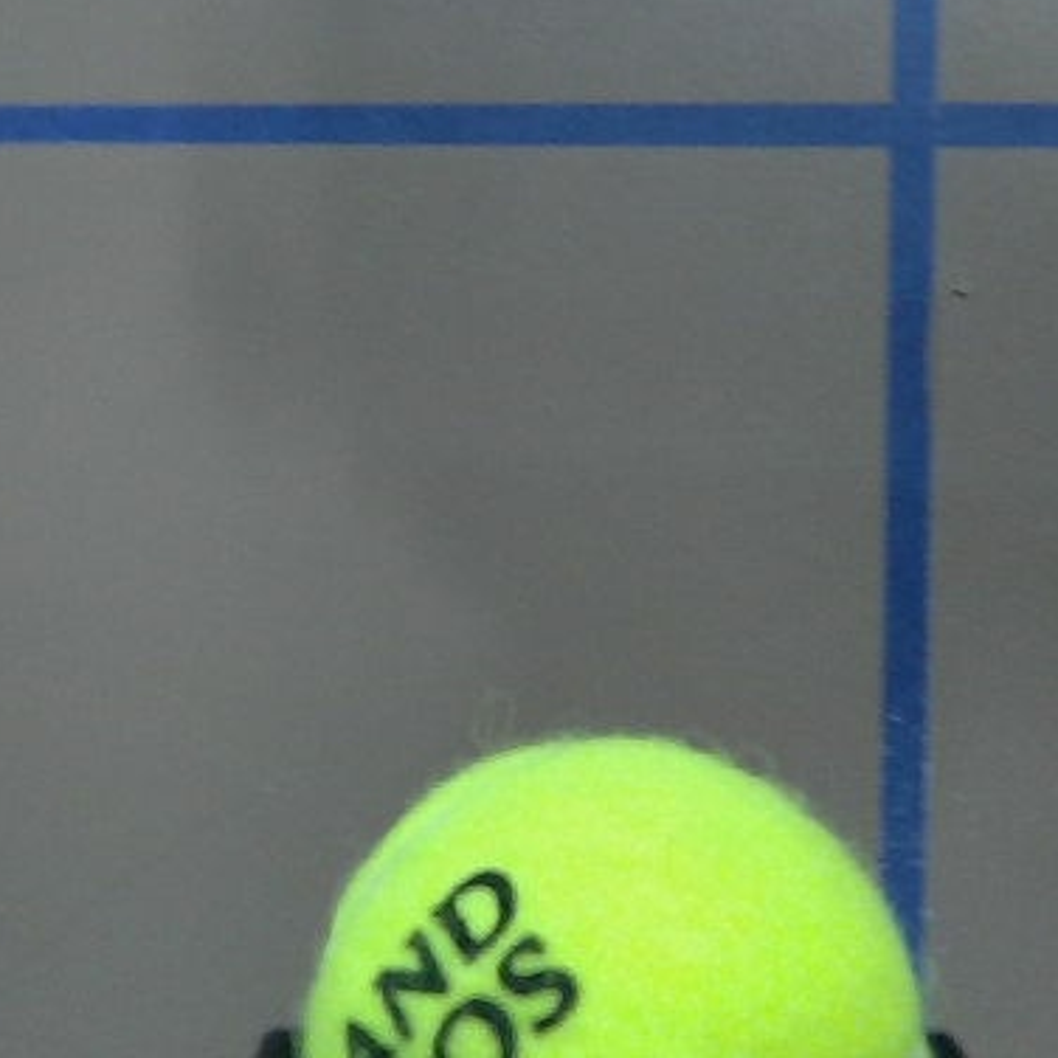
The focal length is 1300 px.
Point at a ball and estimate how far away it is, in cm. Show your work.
Position in the image: (612, 896)
Endpoints: (341, 896), (882, 896)
Size in pixels = 882 - 341 = 541 px
Actual size ≈ 4.9 cm
Distance from the camera = focal length * actual size / size in pixels = 1300 * 4.9 / 541 = 11.8 cm
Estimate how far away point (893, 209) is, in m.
0.28
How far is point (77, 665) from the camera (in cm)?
30.5
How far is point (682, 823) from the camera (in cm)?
11.3
